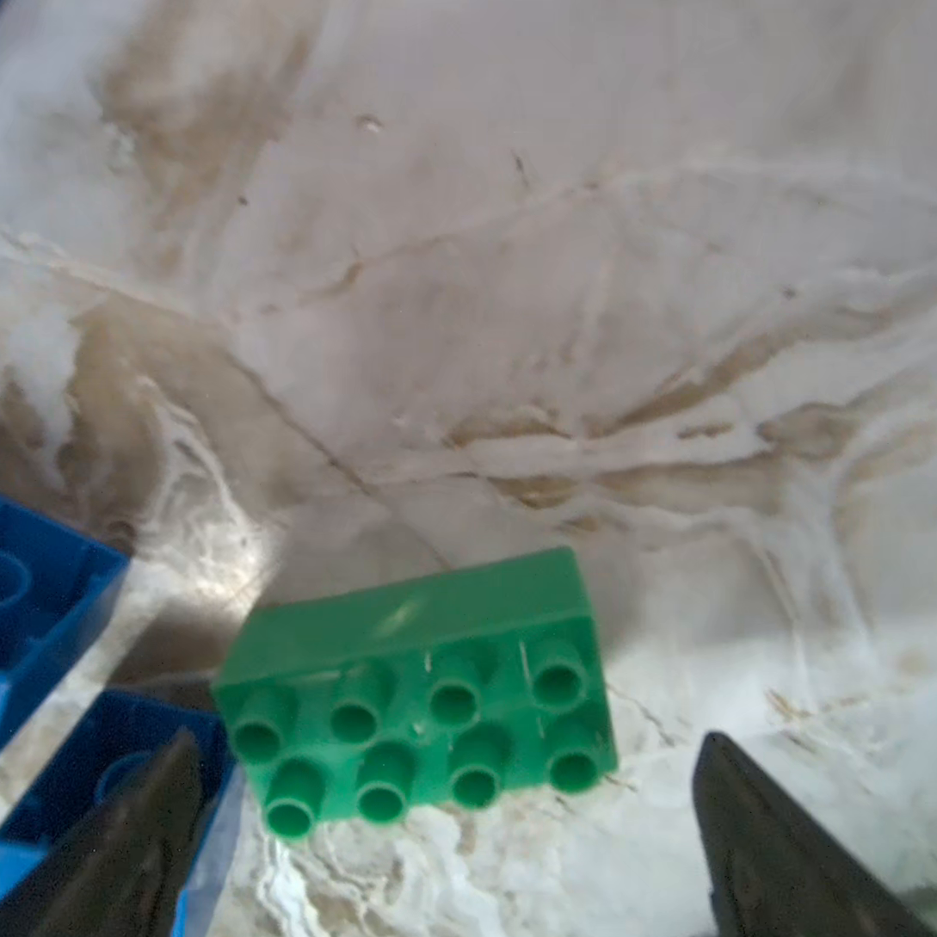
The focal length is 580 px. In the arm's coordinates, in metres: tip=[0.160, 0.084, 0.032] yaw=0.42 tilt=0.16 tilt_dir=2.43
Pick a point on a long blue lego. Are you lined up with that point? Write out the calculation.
Long blue lego: at (130, 724)
Where the gripper would land: (442, 768)
Gap right in the picture ≈ -0.061 m
Gap up in the picture ≈ -0.006 m (measured parallel to the ground, though from here the point appears above the landing spot)
Picture right, in the arm's axes = (cos(yaw), sin(yaw)) = (cos(0.42), sin(0.42)) = (0.913, 0.408)
Picture up, in the arm's axes = (-sin(yaw), cos(yaw)) = (-0.408, 0.913)
Move = gap right × picture right + gap up × picture up = -0.061 × (0.913, 0.408) + (-0.006) × (-0.408, 0.913) = (-0.053, -0.030) m
Target = tip + move = (0.160, 0.084) + (-0.053, -0.030) = (0.107, 0.054) m
Length of the move = √((-0.053)² + (-0.030)²) = 0.061 m
Lined up (within 0.02 m)? 0.061 ≥ 0.02, so no
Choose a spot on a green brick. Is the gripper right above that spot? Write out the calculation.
Green brick: at (422, 691)
Where the gripper would land: (442, 768)
Gap right in the picture ≈ -0.003 m
Gap up in the picture ≈ 0.013 m
Picture right, in the arm's axes = (cos(yaw), sin(yaw)) = (cos(0.42), sin(0.42)) = (0.913, 0.408)
Picture up, in the arm's axes = (-sin(yaw), cos(yaw)) = (-0.408, 0.913)
Move = gap right × picture right + gap up × picture up = -0.003 × (0.913, 0.408) + 0.013 × (-0.408, 0.913) = (-0.008, 0.011) m
Target = tip + move = (0.160, 0.084) + (-0.008, 0.011) = (0.152, 0.095) m
Length of the move = √((-0.008)² + 0.011²) = 0.014 m
Lined up (within 0.02 m)? 0.014 < 0.02, so yes
